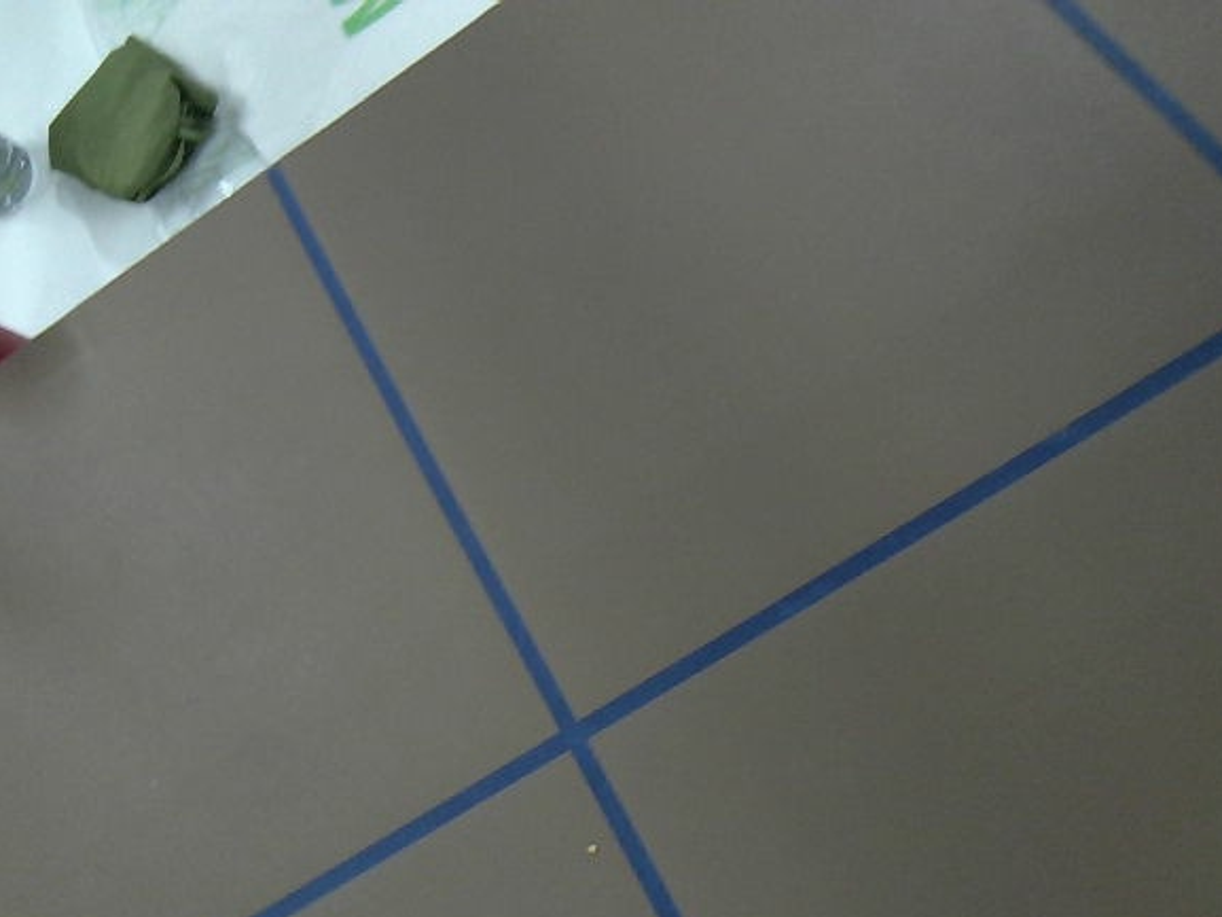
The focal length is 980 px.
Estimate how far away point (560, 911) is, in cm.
45.4
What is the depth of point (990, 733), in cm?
42.1
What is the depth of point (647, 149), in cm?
53.4
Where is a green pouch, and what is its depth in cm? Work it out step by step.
Position in the image: (132, 119)
Endpoints: (85, 185), (180, 69)
Size in pixels = √((180 - 85)² + (185 - 69)²) = 150 px
Physical size ≈ 11.2 cm
Distance = focal length × physical size / size in pixels = 980 × 11.2 / 150 = 73.2 cm
